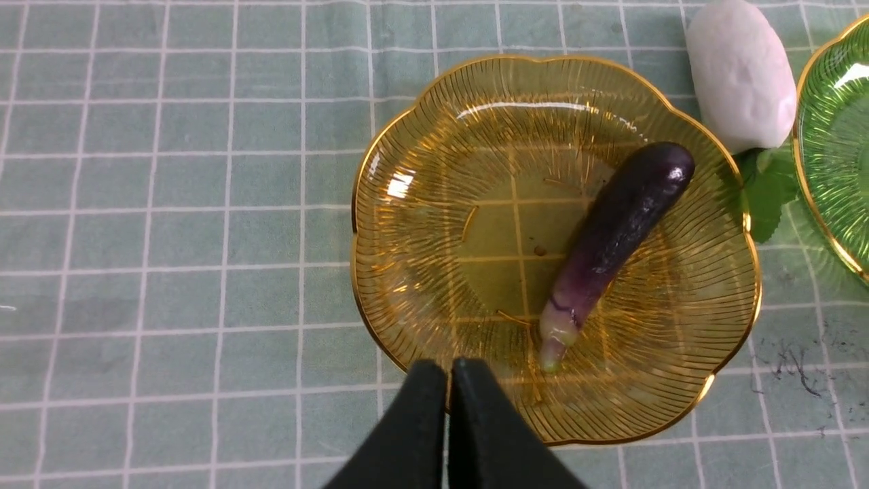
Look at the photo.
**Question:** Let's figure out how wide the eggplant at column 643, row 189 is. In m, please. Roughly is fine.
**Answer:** 0.03 metres

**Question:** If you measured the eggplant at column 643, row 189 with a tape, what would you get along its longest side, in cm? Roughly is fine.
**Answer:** 15 centimetres

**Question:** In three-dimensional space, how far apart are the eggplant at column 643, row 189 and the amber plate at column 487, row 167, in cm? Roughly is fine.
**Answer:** 10 centimetres

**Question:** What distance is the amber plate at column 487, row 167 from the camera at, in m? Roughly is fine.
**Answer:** 0.42 metres

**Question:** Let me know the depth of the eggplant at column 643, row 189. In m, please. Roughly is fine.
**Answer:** 0.38 metres

